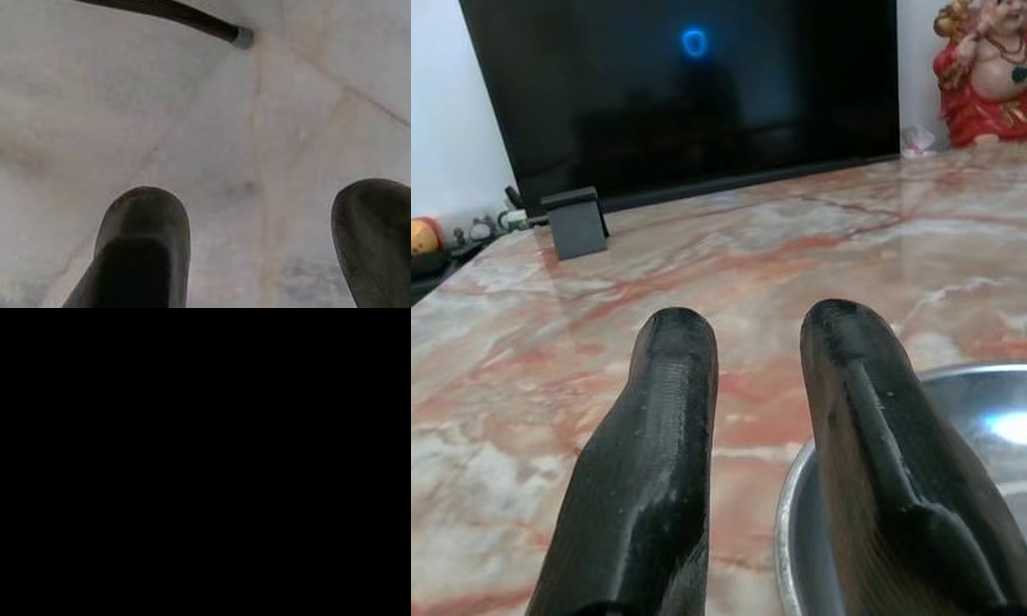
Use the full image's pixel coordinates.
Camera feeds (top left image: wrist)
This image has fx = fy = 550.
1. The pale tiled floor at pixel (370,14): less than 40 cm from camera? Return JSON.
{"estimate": false}
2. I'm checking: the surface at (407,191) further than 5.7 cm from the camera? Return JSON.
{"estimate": true}
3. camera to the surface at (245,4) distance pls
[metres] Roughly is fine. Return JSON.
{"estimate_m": 0.69}
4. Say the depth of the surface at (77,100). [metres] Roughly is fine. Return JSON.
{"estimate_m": 0.67}
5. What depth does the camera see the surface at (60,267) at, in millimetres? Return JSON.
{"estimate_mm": 636}
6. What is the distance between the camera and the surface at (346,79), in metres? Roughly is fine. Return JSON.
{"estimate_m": 0.68}
